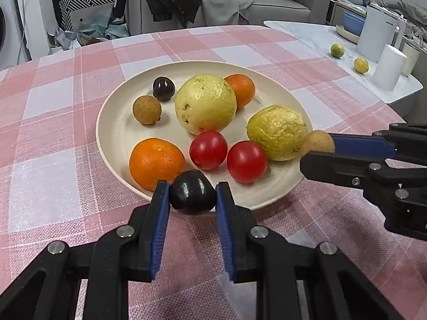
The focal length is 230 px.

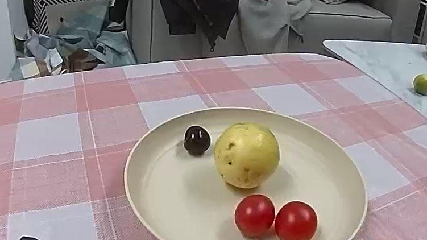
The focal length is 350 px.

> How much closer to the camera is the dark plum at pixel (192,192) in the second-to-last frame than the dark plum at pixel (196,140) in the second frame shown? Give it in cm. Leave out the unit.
20.6
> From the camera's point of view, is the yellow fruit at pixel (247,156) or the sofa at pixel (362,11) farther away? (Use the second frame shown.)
sofa
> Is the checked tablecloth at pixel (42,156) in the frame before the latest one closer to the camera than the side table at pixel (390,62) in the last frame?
Yes.
